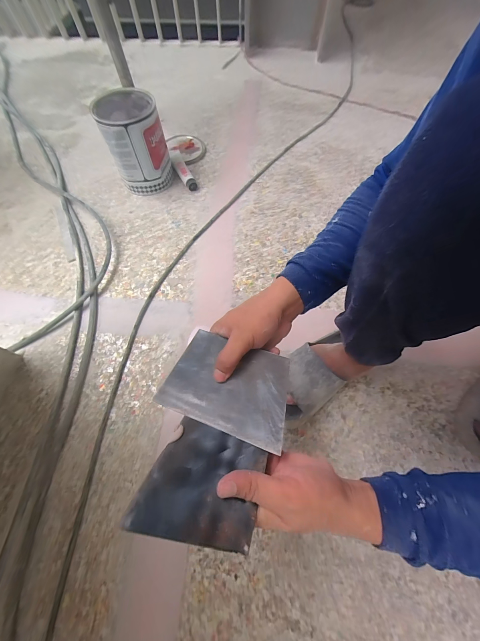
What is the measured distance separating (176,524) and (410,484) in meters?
0.208

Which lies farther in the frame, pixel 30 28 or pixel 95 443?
pixel 30 28

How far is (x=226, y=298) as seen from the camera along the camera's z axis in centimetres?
63.6

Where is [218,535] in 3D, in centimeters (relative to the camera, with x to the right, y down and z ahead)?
(-1.6, 16.3, 18.8)

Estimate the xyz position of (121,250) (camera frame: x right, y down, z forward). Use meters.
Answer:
(-0.334, -0.196, 0.699)

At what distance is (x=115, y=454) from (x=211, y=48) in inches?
70.30

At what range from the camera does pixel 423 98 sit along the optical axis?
3.104ft

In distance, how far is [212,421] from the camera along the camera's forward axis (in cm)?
26.5

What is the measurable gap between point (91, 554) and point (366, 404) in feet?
1.875

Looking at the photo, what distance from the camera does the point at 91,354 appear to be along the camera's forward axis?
57.2 centimetres

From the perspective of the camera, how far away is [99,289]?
2.108 ft

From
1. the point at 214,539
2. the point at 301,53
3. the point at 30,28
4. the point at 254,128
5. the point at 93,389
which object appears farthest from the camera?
the point at 30,28

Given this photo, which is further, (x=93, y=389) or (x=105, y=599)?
(x=93, y=389)

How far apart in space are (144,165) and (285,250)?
46.8 cm

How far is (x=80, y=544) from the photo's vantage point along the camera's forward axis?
42.7cm

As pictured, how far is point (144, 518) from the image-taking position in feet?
0.608

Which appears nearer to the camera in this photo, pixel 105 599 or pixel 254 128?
pixel 105 599

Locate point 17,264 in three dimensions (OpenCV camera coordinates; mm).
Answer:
(-613, -155, 681)

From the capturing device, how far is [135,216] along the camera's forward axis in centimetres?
74.7

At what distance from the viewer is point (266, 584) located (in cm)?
40.2

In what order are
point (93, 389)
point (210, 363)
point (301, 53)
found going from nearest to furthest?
point (210, 363)
point (93, 389)
point (301, 53)

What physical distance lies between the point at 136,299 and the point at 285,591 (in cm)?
63.7

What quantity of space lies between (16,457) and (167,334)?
37.0 centimetres
